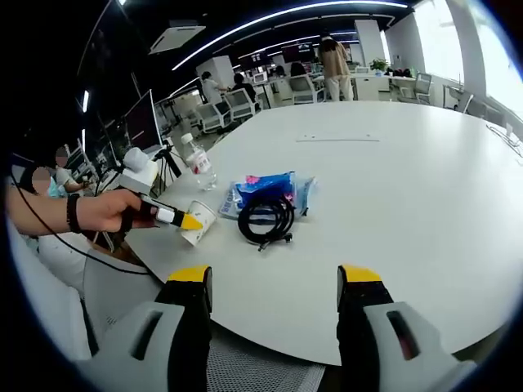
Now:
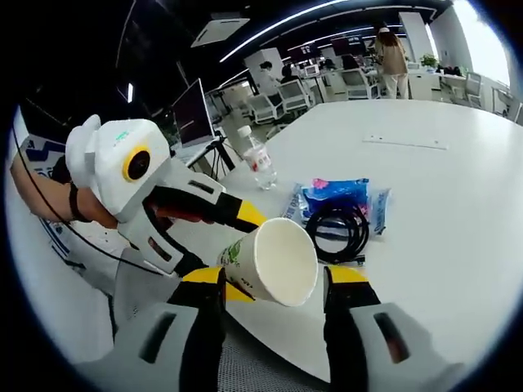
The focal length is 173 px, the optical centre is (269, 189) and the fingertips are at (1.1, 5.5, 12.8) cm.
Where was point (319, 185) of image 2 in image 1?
[252, 181]
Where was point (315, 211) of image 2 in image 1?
[247, 202]
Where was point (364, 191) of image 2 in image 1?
[288, 181]
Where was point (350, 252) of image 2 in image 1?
[277, 232]
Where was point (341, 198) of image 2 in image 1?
[268, 188]
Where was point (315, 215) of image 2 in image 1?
[248, 205]
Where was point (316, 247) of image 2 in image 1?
[249, 231]
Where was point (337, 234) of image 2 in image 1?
[267, 219]
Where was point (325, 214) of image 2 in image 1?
[256, 204]
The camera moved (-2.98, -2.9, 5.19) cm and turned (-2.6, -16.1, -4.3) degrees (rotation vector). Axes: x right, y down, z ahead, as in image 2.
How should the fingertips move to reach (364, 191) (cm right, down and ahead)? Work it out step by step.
Match in image 1: (288, 181)
Lens distortion: too large to triangulate
Depth by eye ≈ 26.0 cm
Right of the camera ≈ 15.9 cm
Down from the camera ≈ 0.3 cm
Offset = (right, down, depth) - fingertips = (15.9, 0.3, 26.0) - (1.1, 5.5, 12.8) = (14.8, -5.2, 13.2) cm
Is that point where the fingertips would close? no
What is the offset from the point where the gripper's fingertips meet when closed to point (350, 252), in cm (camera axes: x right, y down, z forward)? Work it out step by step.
Match in image 1: (277, 232)
Lens distortion: too large to triangulate
Depth by eye ≈ 22.2 cm
Right of the camera ≈ 11.8 cm
Down from the camera ≈ 9.3 cm
Offset = (right, down, depth) - fingertips = (11.8, 9.3, 22.2) - (1.1, 5.5, 12.8) = (10.7, 3.8, 9.4) cm
Is that point where the fingertips would close? no
